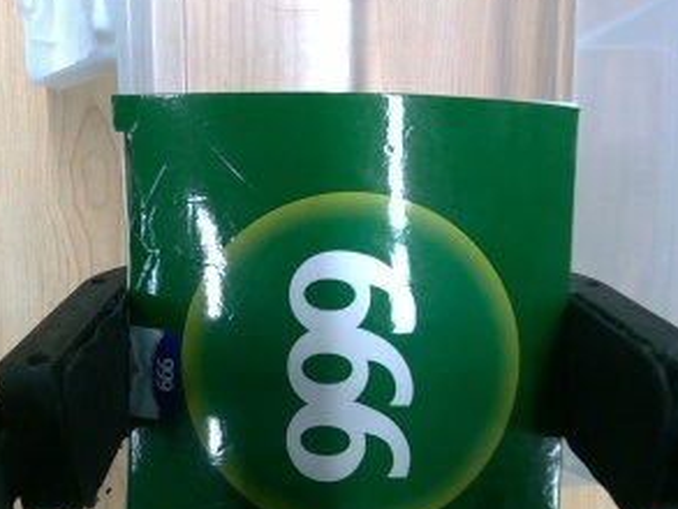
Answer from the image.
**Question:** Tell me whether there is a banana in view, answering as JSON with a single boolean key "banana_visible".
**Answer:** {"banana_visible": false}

**Question:** What depth does the camera see the yellow-rimmed circle near <345, 320> at? A rough figure will do. Write numbers in words.
**Answer:** seventy-five millimetres

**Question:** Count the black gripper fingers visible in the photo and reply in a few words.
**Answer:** Two gripper fingers

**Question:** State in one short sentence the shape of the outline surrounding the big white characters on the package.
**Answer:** The outline is a circle.

